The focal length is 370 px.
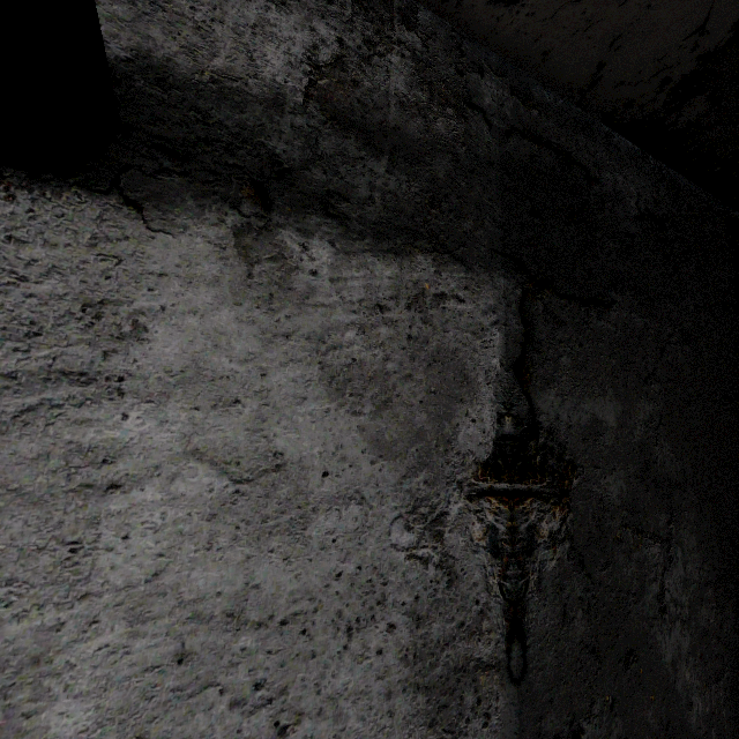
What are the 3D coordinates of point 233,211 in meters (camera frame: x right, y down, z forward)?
(-0.59, -0.69, 1.61)

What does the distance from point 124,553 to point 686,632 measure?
3.23 metres

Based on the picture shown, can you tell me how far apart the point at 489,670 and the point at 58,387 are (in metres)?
2.12

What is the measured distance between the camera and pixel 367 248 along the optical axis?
1.88 metres

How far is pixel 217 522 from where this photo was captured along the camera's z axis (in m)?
1.35

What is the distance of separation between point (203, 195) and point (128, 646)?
5.47 feet

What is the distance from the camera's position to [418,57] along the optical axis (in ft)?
7.66

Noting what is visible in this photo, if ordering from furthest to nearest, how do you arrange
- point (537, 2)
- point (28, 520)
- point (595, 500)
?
point (537, 2) → point (595, 500) → point (28, 520)

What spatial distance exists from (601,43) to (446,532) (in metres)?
3.44

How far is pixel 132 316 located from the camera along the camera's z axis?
136 cm

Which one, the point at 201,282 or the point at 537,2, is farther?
the point at 537,2

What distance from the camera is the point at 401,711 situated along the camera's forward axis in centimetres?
150

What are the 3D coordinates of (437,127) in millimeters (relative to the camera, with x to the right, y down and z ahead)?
(417, -1494, 2281)

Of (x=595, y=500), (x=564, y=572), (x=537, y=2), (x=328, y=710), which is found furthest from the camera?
(x=537, y=2)

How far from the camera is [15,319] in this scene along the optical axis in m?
1.22

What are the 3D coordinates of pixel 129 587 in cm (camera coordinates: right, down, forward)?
(-78, 71, 121)

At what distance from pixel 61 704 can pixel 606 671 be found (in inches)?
97.2

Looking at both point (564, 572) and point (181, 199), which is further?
point (564, 572)

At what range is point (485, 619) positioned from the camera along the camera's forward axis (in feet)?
5.74

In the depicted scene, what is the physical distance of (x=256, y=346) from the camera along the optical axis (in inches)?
60.6

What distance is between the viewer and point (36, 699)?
1.07 metres

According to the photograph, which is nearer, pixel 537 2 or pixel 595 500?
pixel 595 500

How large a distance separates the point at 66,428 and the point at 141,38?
1658mm
